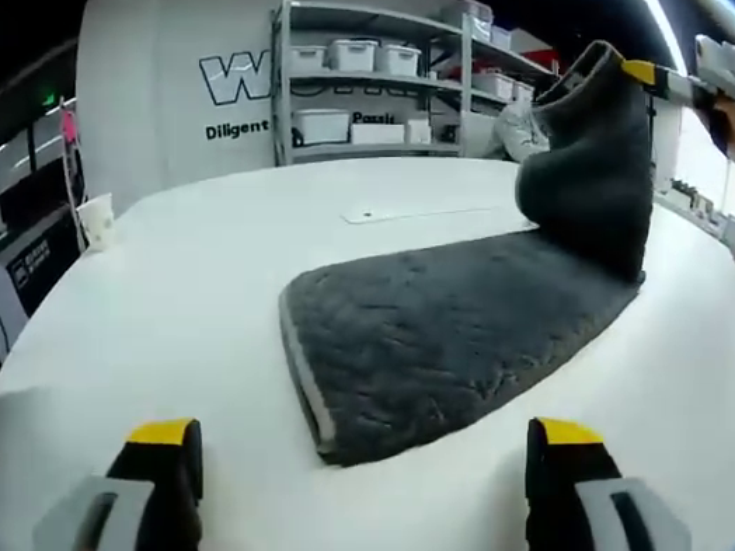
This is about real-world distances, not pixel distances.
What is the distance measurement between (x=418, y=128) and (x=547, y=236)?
240.8cm

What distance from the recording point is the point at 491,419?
12.9 centimetres

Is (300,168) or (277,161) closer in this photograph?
(300,168)

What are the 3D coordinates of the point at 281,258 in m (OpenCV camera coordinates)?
(-0.084, -0.017, 0.283)

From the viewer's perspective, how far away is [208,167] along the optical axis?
2050mm

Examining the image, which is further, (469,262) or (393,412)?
(469,262)

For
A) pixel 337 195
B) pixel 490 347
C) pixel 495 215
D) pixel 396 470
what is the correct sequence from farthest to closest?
pixel 337 195
pixel 495 215
pixel 490 347
pixel 396 470

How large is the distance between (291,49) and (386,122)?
1243 mm

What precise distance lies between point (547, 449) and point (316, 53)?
2.325 meters

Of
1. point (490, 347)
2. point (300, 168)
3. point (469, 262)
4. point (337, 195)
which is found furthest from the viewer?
point (300, 168)

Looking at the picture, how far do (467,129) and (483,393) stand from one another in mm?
1725

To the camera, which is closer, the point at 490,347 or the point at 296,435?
the point at 296,435

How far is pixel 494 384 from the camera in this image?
5.20 inches

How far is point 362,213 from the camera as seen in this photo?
0.403 metres

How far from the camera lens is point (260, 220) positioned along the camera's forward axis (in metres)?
0.387

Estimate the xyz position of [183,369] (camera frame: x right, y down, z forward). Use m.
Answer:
(-0.116, 0.058, 0.154)

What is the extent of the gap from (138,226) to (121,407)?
0.445 m

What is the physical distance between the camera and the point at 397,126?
2282 mm

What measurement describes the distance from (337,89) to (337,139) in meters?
0.606

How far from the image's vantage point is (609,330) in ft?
0.602

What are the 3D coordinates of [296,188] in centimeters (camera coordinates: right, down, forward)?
(-13.6, -16.9, 54.7)

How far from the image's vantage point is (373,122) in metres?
2.540

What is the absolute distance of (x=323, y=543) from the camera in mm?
78
